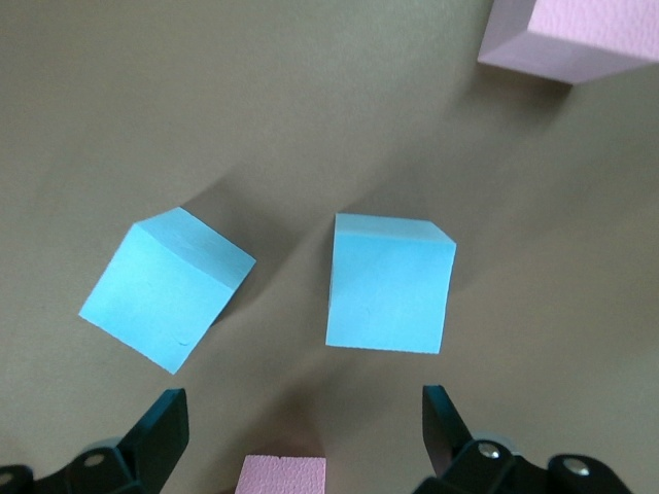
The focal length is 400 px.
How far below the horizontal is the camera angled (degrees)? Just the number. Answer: 76
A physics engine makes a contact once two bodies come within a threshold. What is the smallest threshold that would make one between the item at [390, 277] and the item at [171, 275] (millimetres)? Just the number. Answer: 48
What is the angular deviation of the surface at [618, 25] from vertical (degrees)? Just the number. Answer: 88
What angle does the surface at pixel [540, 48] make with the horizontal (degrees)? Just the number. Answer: 90
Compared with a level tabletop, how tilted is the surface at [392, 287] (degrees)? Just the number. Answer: 1
